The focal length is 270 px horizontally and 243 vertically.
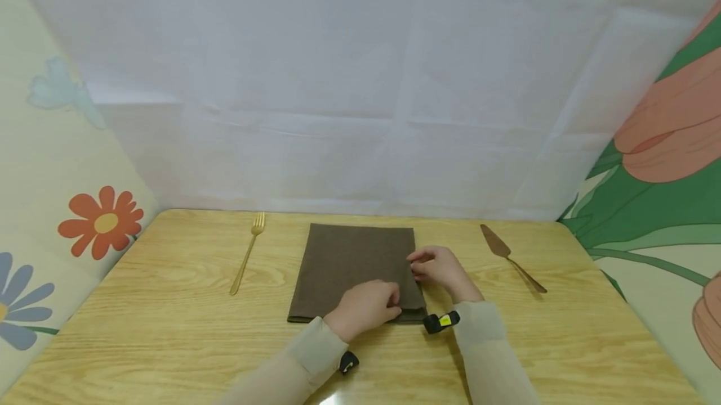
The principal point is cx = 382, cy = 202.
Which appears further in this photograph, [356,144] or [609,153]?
[609,153]

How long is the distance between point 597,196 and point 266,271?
2.487 ft

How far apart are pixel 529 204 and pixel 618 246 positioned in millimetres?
197

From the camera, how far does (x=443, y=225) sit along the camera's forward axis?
68.4cm

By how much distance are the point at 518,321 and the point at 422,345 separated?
0.638ft

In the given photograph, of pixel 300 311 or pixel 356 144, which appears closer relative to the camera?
pixel 300 311

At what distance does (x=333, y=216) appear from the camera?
0.673 meters

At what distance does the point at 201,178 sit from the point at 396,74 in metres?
0.449

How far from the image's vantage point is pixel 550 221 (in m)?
0.731

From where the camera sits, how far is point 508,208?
2.289 feet

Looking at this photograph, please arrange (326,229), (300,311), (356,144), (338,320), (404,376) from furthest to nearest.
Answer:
(326,229) > (356,144) > (300,311) > (404,376) > (338,320)

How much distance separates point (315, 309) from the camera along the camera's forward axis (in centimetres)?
47.6

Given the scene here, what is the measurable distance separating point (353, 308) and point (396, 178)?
0.321 metres

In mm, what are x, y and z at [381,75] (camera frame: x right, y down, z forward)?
(-1, -236, 460)

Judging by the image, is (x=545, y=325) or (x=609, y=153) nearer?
(x=545, y=325)

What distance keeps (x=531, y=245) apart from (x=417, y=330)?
0.378 m

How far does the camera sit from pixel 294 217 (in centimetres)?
65.2

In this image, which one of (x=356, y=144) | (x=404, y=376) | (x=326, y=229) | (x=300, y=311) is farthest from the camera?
(x=326, y=229)

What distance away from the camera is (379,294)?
420 millimetres

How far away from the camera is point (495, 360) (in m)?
0.380

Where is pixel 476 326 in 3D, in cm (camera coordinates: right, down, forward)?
(13.7, 19.7, 39.7)

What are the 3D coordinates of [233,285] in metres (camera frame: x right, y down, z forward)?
(-0.271, 0.166, 0.501)

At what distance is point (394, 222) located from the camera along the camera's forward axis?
26.05 inches
